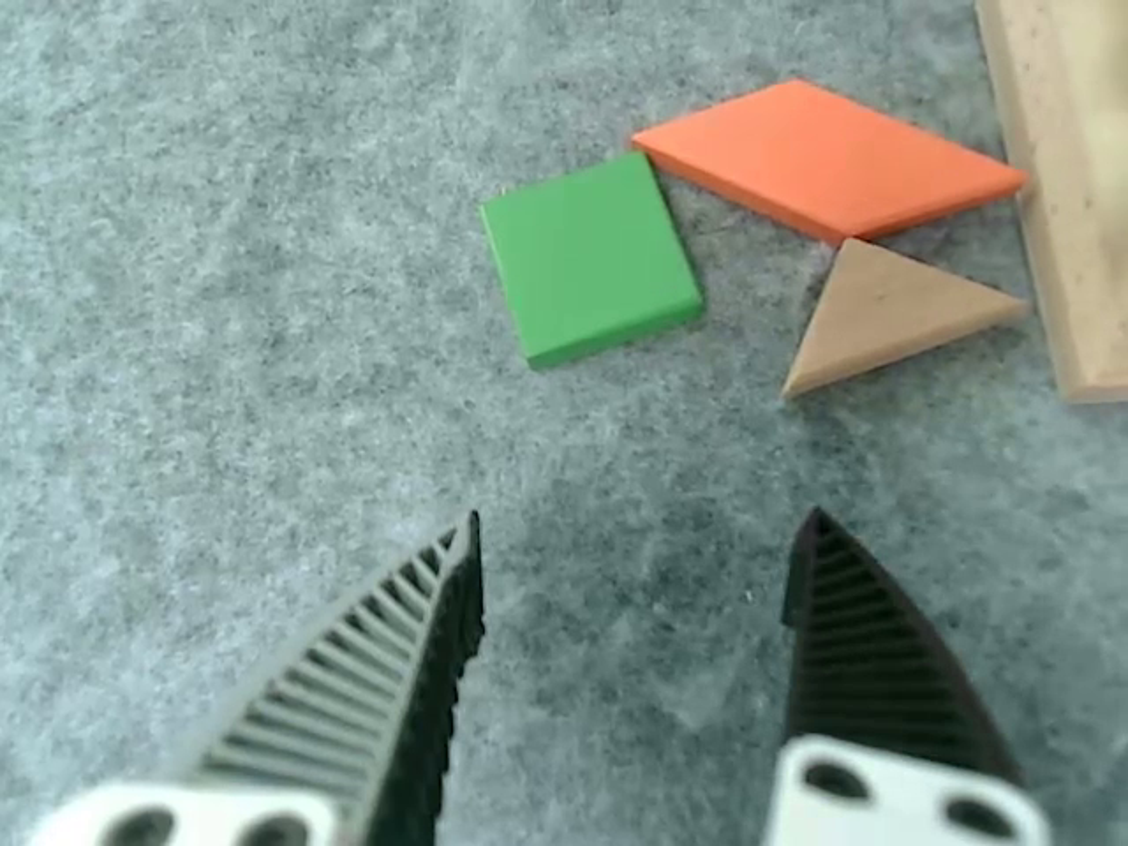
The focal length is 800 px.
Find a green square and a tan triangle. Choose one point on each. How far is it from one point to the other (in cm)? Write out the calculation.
Green square: pixel (589, 256), depth ≈ 14.3 cm
Tan triangle: pixel (901, 316), depth ≈ 13.7 cm
Offset in the image plane ≈ 5.4 cm
Depth offset = 14.3 - 13.7 = 0.6 cm
Straight-line distance = sqrt(offset in the image plane^2 + depth offset^2) = sqrt(5.4^2 + 0.6^2) = 5.4 cm
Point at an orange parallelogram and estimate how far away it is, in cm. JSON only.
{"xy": [829, 159], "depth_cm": 14.7}
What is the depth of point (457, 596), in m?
0.108
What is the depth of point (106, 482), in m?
0.148
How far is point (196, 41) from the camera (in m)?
0.168
